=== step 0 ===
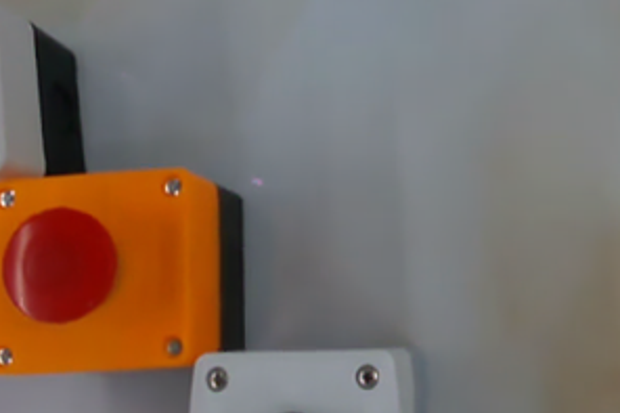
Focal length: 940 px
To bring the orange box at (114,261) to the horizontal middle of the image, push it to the right.
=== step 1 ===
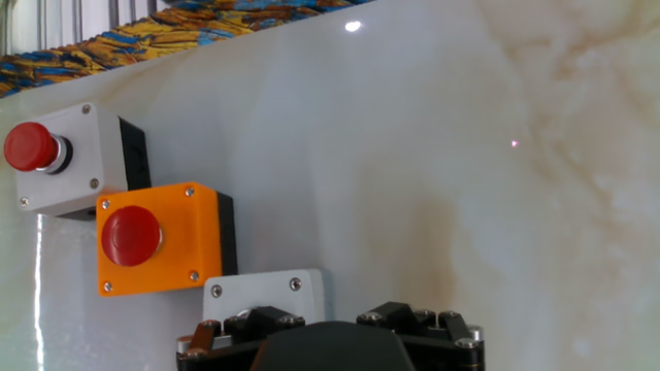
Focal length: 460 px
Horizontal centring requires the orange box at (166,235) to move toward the right.
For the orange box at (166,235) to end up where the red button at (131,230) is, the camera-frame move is 17 millimeters left, 5 millimeters up and 16 millimeters back.
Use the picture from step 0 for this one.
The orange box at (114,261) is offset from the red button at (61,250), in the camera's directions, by 18 millimeters right, 4 millimeters down and 0 millimeters back.
